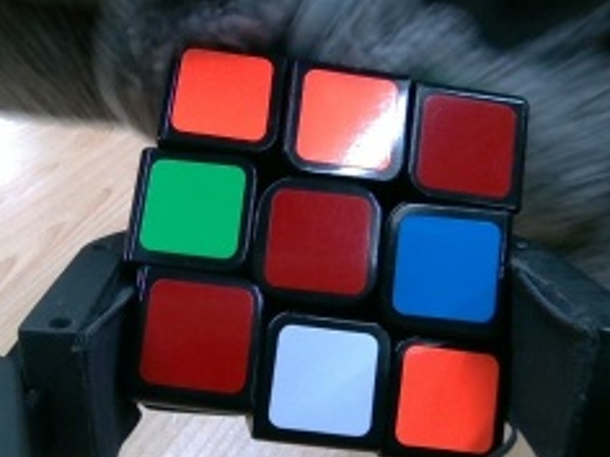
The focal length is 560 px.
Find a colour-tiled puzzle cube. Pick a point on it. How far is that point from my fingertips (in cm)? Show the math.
Where the fingertips would meet: pixel (297, 297), depth ≈ 11.4 cm
Colour-tiled puzzle cube: pixel (329, 200), depth ≈ 8.6 cm
Ahead = object depth - fingertip depth = 8.6 - 11.4 = -2.8 cm
Right of the fingertips ≈ 0.3 cm
Down from the fingertips ≈ -1.7 cm
Total distance = √(ahead² + right² + down²) = √((-2.8)² + 0.3² + (-1.7)²) = 3.3 cm
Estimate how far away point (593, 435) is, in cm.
7.2
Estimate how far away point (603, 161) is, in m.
0.117
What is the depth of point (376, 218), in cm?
8.6
